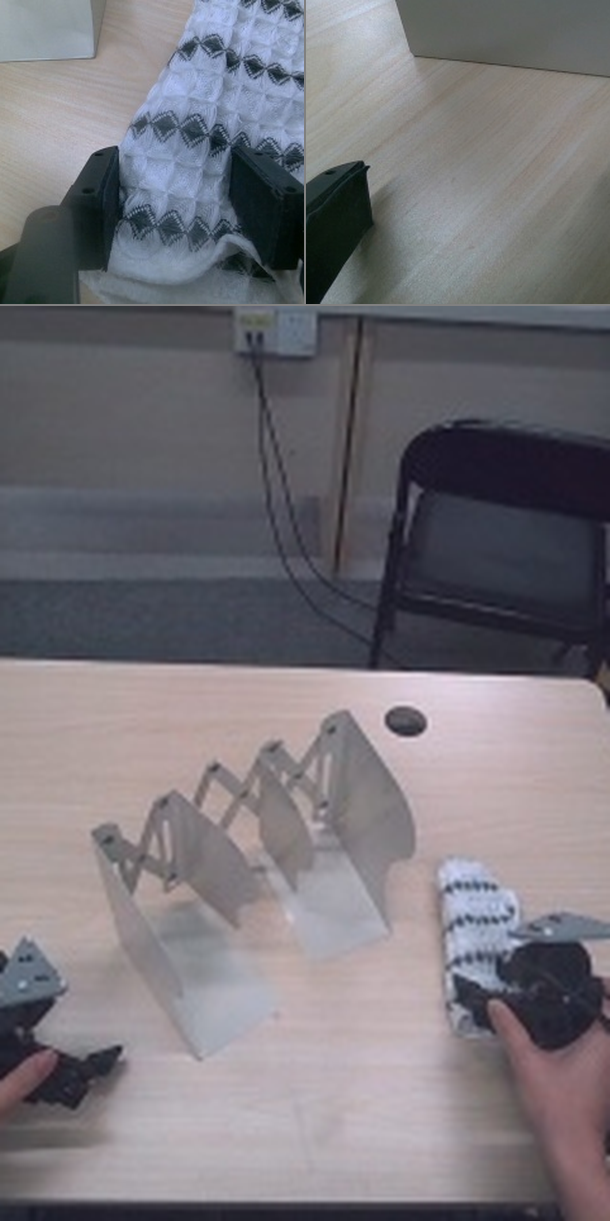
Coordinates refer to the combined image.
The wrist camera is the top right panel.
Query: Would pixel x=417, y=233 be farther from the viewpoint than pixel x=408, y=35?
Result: No
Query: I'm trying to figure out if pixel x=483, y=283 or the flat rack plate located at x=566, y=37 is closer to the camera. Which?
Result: Pixel x=483, y=283
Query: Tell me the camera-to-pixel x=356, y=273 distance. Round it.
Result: 0.09 m
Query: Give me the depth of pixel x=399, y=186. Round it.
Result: 0.11 m
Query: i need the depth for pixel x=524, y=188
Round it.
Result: 0.10 m
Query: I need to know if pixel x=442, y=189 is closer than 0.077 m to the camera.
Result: No
